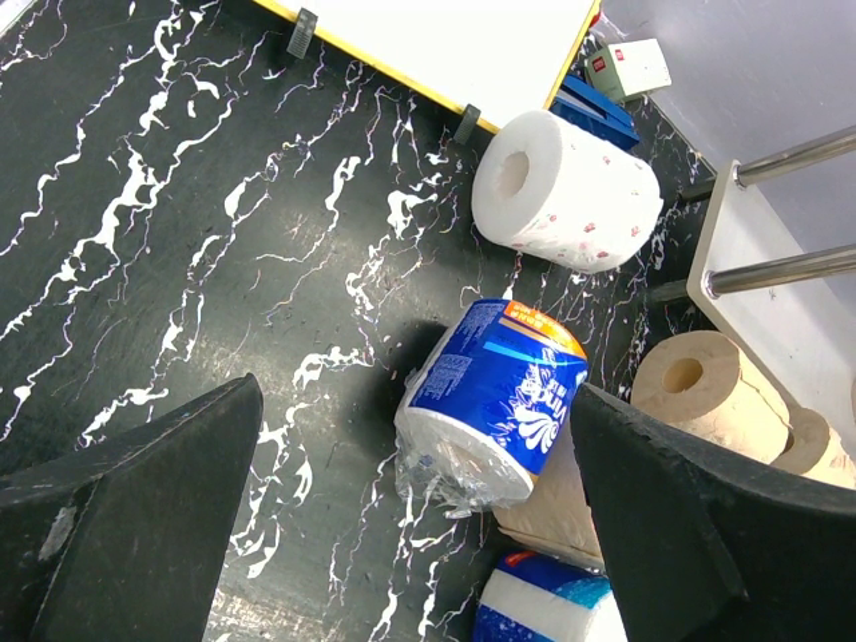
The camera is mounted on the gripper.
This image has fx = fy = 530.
Between the white roll at 559,197 and the whiteboard at 495,56, the object the gripper's fingertips would have to travel farther to reach is the whiteboard.
With the tan roll at 697,384 as the reference, the whiteboard at 495,56 lies to the left in the picture.
Considering only the image's vertical axis, the way the tan roll at 697,384 lies from the whiteboard at 495,56 is down.
